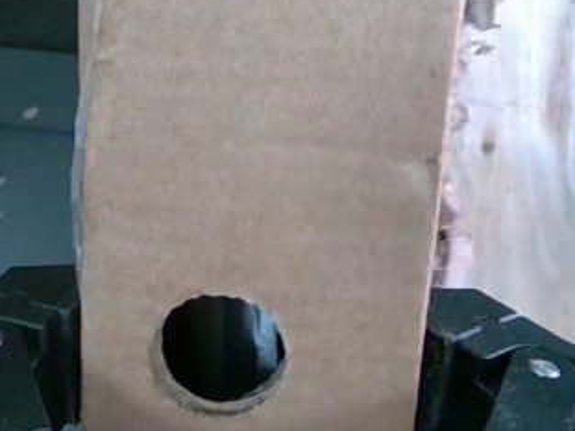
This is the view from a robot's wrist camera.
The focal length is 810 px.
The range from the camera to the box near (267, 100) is 11.5 cm.
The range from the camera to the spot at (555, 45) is 90.2 cm.
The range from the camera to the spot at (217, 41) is 11.4 cm.
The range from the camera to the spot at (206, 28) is 11.4 cm.
